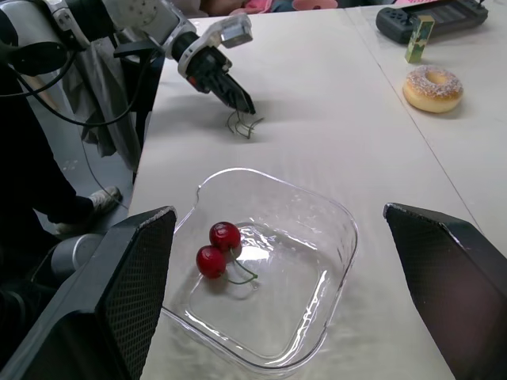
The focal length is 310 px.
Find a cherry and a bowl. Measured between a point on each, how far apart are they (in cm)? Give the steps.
Cherry: at (210, 260), depth: about 28.9 cm
Bowl: at (266, 324), depth: about 27.6 cm
Gap in the image plane: about 7.4 cm
Depth gap = 28.9 - 27.6 = 1.3 cm
Straight-line distance = sqrt(gap in the image plane^2 + depth gap^2) = sqrt(7.4^2 + 1.3^2) = 7.5 cm
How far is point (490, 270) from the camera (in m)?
0.061
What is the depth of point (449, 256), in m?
0.070
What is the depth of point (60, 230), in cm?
117.3
